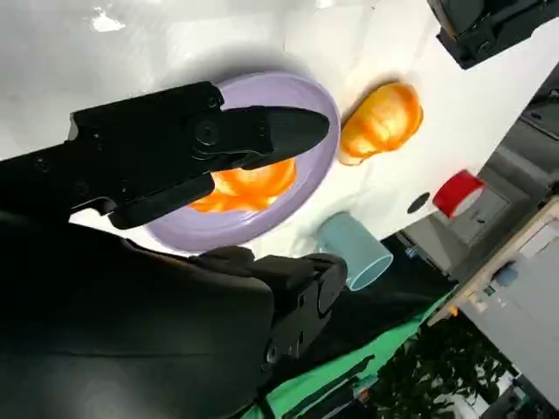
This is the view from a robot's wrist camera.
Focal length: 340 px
**Question:** please estimate depth for the surface at (353, 271)
A: 18.2 inches
B: 9.9 inches
**Answer:** A: 18.2 inches

**Question:** What's the camera's distance to the surface at (434, 383)?
A: 87.1 inches
B: 141.0 inches
**Answer:** B: 141.0 inches

**Question:** I'd like to know the distance between the surface at (331, 238) and the surface at (353, 271).
A: 4.9 inches
B: 2.3 inches
**Answer:** B: 2.3 inches

